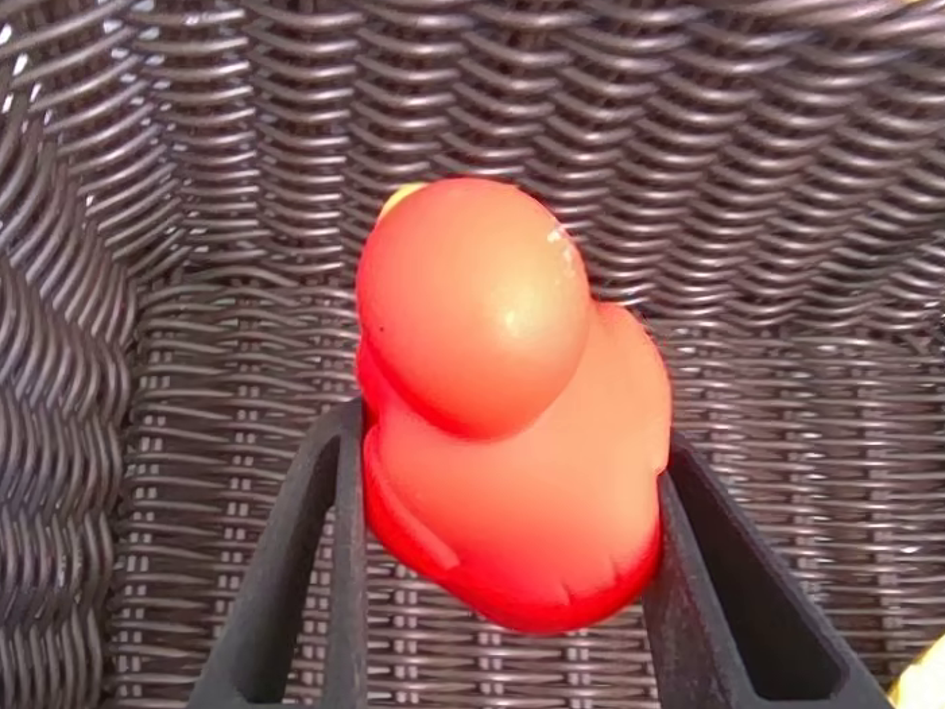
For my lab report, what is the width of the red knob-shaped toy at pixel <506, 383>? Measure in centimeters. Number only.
3.7
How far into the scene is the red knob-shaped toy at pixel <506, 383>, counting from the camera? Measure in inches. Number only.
3.7
